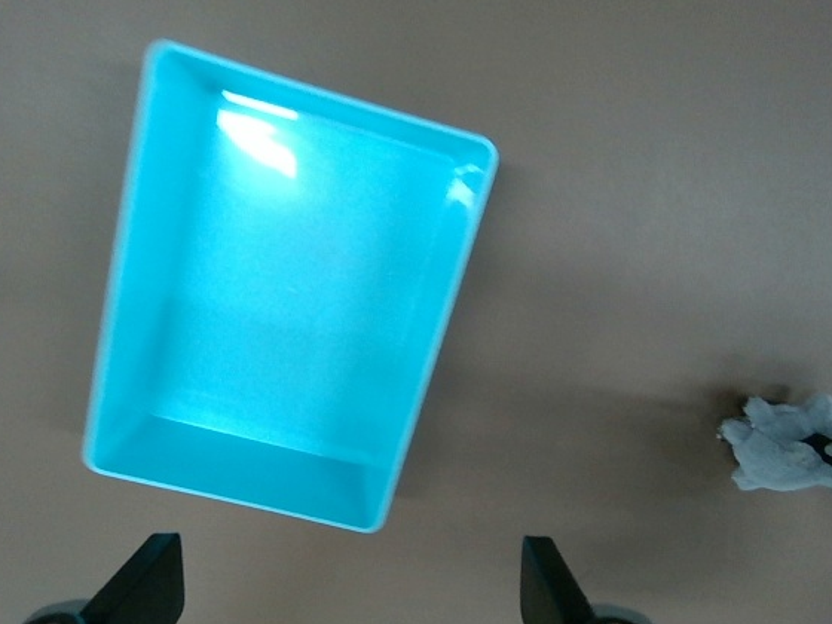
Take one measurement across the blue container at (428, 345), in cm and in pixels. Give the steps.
Actual size ≈ 24.6 cm
Opposite edges: (113, 250), (438, 350)
Apparent size = √((438 - 113)² + (350 - 250)²) = 340 px
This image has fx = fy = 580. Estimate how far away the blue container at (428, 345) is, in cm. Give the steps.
Depth = focal length × actual size / apparent size = 580 × 24.6 / 340 = 42.0 cm
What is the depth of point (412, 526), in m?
0.59
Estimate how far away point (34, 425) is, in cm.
54.3
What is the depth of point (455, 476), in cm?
58.1
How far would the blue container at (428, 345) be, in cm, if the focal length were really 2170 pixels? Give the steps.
Depth = focal length × actual size / apparent size = 2170 × 24.6 / 340 = 157.0 cm
